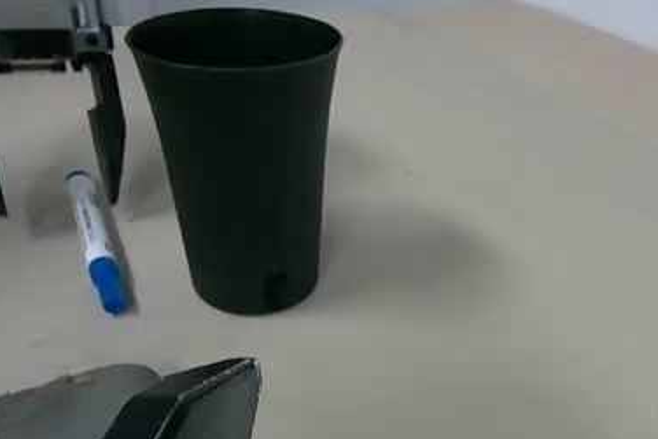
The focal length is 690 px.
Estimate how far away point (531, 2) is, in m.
0.825
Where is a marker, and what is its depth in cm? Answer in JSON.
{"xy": [93, 245], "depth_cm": 31.2}
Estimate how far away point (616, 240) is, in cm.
38.3
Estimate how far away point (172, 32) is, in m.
0.267
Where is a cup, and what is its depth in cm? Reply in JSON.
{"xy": [238, 149], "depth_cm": 24.5}
